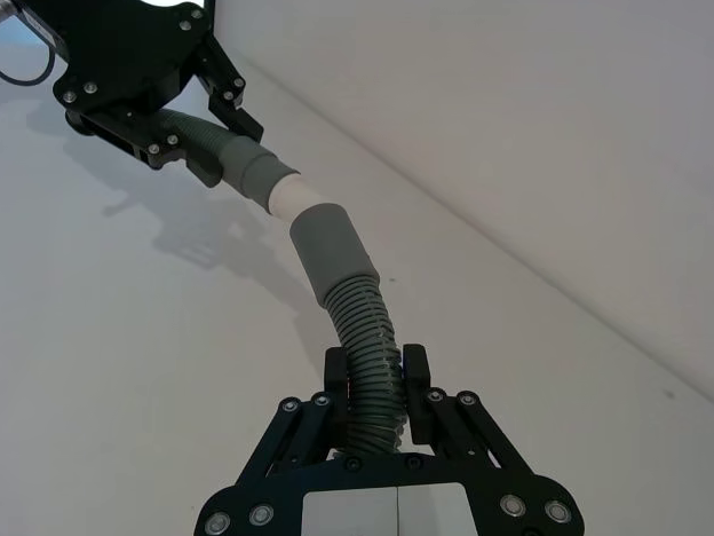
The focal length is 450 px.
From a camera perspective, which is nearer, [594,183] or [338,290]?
[338,290]

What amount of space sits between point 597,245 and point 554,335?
110 mm

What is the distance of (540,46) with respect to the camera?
1.380 ft

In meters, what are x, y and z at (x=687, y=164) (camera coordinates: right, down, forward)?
(0.285, -0.089, 0.383)

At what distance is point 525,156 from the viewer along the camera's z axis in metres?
0.478

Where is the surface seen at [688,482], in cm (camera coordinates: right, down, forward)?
(26.7, 17.4, 35.9)

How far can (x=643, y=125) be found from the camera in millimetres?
392

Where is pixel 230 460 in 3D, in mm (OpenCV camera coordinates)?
(-77, 118, 274)

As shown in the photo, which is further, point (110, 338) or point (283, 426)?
point (110, 338)

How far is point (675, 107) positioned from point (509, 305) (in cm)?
22.0

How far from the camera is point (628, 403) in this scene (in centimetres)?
39.9

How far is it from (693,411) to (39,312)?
0.561 metres

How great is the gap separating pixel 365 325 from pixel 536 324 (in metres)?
0.327

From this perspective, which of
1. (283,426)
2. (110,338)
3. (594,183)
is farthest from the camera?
(594,183)

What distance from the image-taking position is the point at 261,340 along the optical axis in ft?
1.139

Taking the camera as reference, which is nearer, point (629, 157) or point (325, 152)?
point (629, 157)

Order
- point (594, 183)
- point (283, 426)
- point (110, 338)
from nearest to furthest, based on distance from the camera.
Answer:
1. point (283, 426)
2. point (110, 338)
3. point (594, 183)

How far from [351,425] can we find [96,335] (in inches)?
9.79

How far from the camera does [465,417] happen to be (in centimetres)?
14.3

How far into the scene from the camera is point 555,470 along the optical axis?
1.105 ft

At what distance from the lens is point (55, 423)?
0.271m

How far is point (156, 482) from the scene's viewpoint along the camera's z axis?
25.7 cm

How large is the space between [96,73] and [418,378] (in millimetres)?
188
